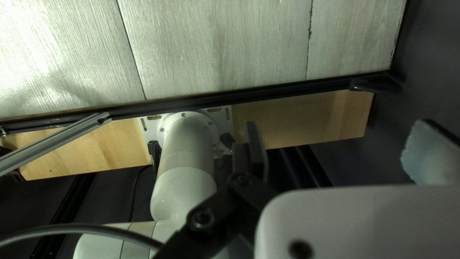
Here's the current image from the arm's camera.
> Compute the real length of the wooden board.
That's around 28.6 centimetres.
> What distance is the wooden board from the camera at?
About 54.0 centimetres.
